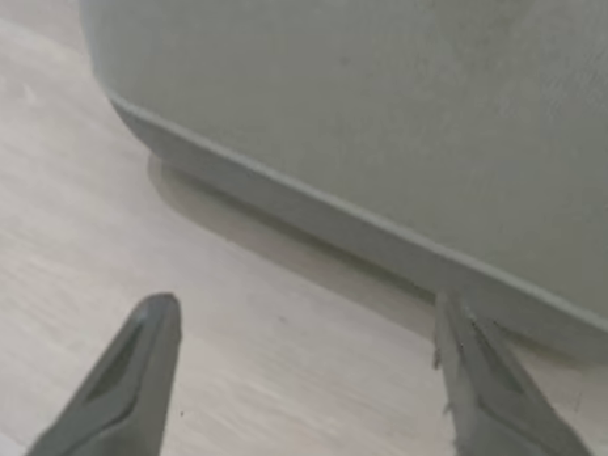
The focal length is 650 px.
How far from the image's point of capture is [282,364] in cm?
54.7

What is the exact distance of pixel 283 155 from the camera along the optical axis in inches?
19.89

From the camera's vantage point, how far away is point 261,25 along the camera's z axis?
17.39 inches

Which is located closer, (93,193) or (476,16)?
(476,16)

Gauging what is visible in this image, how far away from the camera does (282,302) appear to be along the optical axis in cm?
59.2

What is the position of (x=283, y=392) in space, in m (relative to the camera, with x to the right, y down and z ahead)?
(-0.018, 0.136, 0.530)

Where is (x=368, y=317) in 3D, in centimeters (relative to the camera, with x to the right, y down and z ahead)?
(5.9, 8.3, 58.9)

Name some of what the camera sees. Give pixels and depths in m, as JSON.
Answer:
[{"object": "grey seat", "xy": [499, 109], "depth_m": 0.394}]

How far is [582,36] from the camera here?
0.352 meters

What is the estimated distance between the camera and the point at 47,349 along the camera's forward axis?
0.536 meters

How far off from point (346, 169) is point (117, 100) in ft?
0.743

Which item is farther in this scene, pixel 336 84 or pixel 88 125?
pixel 88 125

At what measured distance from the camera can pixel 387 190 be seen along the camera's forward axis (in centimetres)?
47.4

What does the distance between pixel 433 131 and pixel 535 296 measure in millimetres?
148

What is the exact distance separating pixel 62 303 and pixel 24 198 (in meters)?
0.141

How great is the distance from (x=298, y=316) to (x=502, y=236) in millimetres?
211

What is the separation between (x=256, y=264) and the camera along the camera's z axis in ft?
2.033
